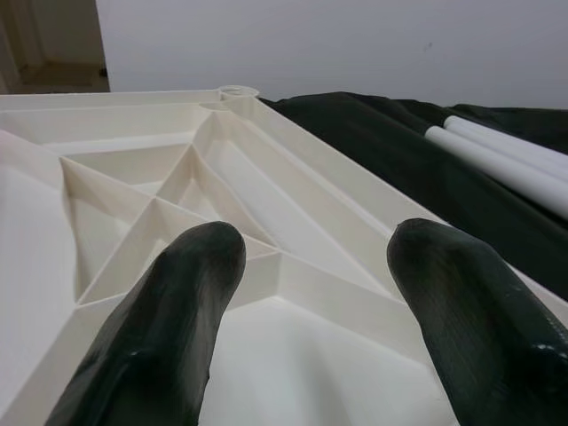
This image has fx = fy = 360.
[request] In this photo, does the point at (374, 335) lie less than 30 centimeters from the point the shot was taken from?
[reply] Yes
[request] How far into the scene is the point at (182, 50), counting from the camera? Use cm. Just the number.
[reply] 51.6
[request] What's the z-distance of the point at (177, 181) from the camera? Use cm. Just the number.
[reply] 27.5
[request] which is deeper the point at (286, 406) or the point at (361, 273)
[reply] point at (361, 273)
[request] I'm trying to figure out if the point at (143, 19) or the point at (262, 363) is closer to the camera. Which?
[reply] point at (262, 363)
